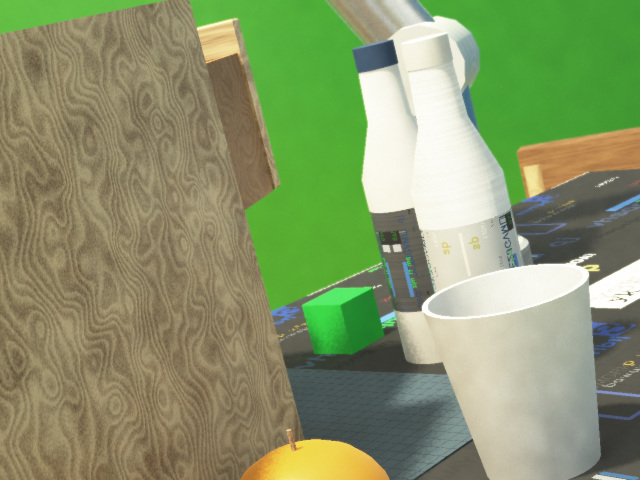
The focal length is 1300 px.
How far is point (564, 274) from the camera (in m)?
0.715
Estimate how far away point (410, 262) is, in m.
0.923
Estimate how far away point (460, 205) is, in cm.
80.1
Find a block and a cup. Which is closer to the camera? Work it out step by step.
Block: at (343, 321), depth ≈ 100.7 cm
Cup: at (522, 368), depth ≈ 66.1 cm
Depths: 66.1 < 100.7
Answer: cup
